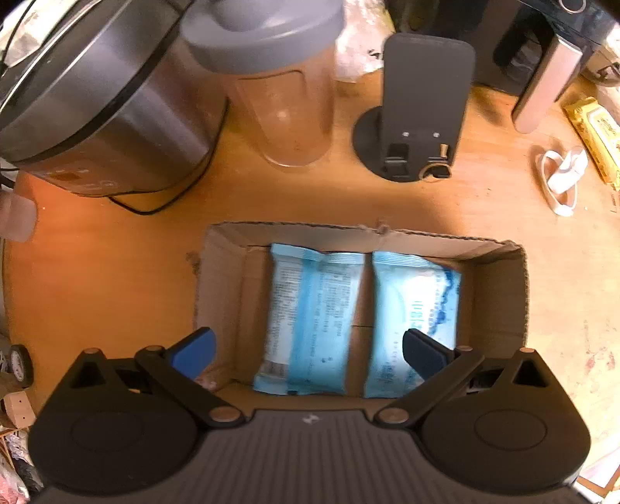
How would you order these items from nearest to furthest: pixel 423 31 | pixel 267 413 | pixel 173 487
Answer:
pixel 173 487, pixel 267 413, pixel 423 31

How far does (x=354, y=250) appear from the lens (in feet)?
0.771

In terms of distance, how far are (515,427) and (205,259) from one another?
0.186 metres

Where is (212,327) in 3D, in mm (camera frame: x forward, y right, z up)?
(197, -70, -47)

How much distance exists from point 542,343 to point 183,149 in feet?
1.288

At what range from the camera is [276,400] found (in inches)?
8.00

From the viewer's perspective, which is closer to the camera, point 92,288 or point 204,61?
point 204,61

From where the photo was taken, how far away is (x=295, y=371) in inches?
8.34

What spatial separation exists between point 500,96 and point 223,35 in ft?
1.110

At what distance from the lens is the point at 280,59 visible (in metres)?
0.111

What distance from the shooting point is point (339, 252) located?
240 mm

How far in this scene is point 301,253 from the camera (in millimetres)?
234

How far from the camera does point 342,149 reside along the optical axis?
0.865 feet

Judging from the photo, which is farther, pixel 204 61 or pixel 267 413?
pixel 204 61

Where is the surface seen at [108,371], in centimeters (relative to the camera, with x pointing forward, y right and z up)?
(6.3, -5.7, -3.1)

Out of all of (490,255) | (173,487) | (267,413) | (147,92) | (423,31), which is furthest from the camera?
(423,31)

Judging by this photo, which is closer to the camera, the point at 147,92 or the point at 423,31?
the point at 147,92

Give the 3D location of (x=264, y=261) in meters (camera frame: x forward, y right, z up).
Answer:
(0.251, -0.039, 0.001)

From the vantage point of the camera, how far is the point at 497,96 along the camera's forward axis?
0.257 metres

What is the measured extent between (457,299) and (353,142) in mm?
174

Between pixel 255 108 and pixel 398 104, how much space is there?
96 millimetres

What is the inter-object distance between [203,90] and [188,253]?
0.153 m

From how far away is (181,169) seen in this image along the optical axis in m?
0.221
